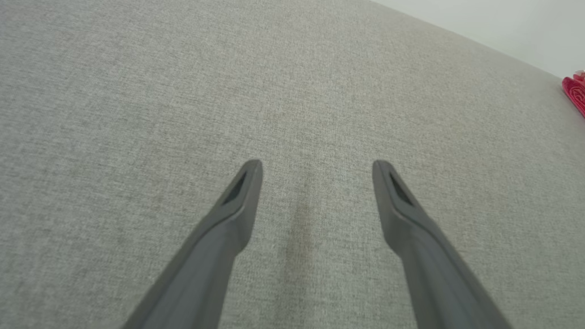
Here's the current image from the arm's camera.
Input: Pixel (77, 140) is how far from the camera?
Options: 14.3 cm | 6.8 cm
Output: 14.3 cm
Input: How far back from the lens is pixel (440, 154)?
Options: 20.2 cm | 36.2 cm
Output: 20.2 cm
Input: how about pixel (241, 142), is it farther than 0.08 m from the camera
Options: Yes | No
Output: Yes
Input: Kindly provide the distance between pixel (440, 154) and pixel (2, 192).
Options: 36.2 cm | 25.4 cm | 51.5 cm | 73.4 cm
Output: 25.4 cm
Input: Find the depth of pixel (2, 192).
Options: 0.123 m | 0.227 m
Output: 0.123 m
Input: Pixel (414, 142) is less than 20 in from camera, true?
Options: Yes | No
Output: Yes
